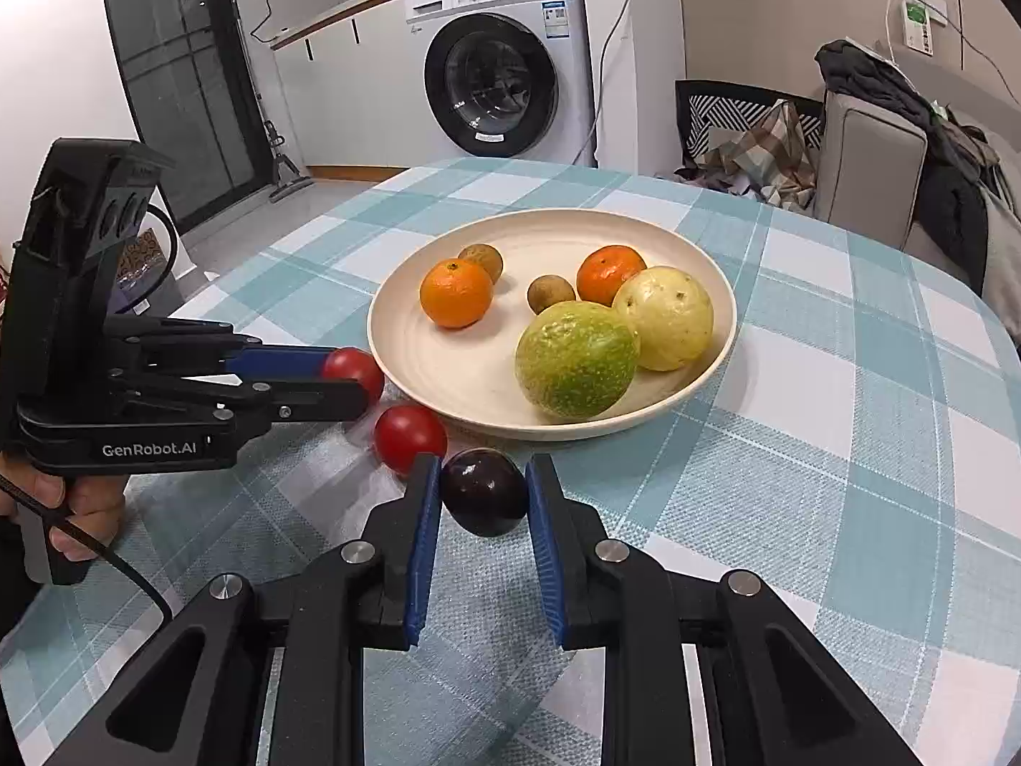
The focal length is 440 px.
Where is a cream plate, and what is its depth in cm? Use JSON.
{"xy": [458, 372], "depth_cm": 22.4}
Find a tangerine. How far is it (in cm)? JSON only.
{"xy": [458, 289], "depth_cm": 22.9}
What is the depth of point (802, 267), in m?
0.26
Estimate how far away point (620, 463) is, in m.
0.17
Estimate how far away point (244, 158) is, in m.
1.95
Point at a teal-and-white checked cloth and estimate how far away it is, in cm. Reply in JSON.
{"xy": [781, 460], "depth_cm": 15.6}
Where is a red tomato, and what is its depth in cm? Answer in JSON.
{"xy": [407, 431], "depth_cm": 17.0}
